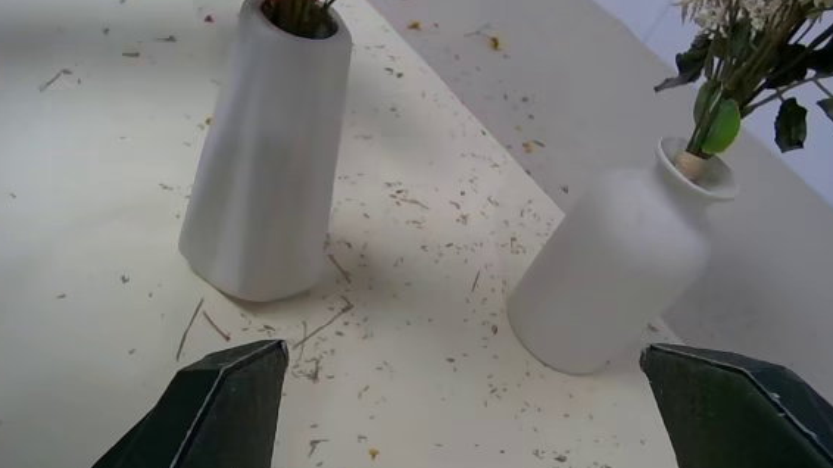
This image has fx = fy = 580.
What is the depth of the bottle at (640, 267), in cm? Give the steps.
Actual size ≈ 7.5 cm
Endpoints: (567, 215), (680, 296)
Apparent size = sqrt((680 - 567)^2 + (296 - 215)^2) = 139 px
Depth = focal length * actual size / apparent size = 580 * 7.5 / 139 = 31.3 cm
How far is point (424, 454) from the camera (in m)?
0.30
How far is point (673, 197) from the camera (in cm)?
28.4
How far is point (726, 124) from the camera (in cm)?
27.0
